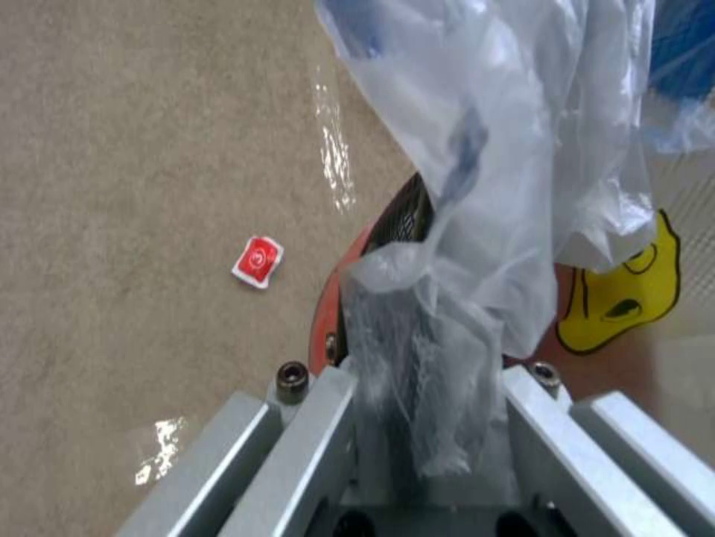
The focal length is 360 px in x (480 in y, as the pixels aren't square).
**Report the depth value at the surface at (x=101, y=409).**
around 37.4 cm

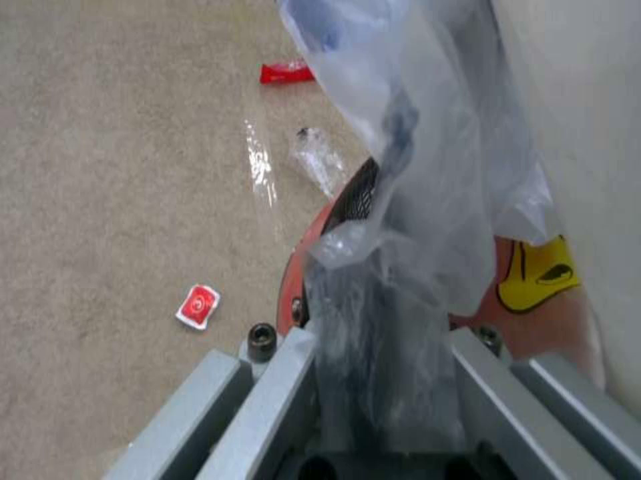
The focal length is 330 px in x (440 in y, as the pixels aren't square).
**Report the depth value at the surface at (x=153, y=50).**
around 65.3 cm

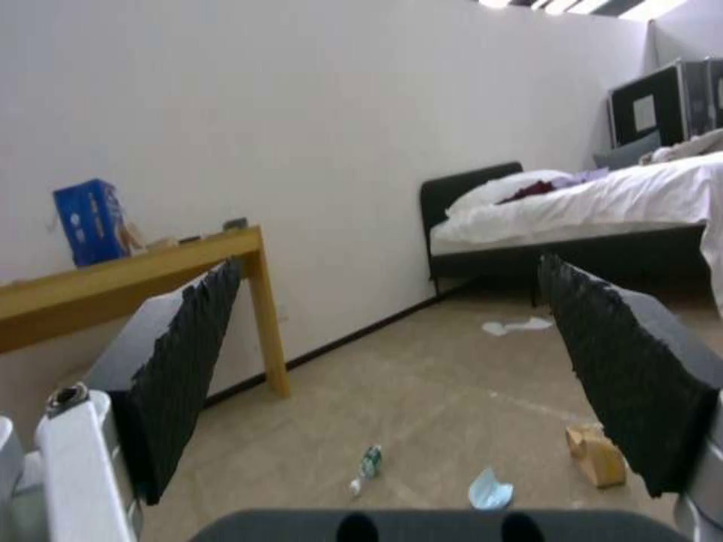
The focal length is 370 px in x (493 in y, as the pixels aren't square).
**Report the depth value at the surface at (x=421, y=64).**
around 336.9 cm

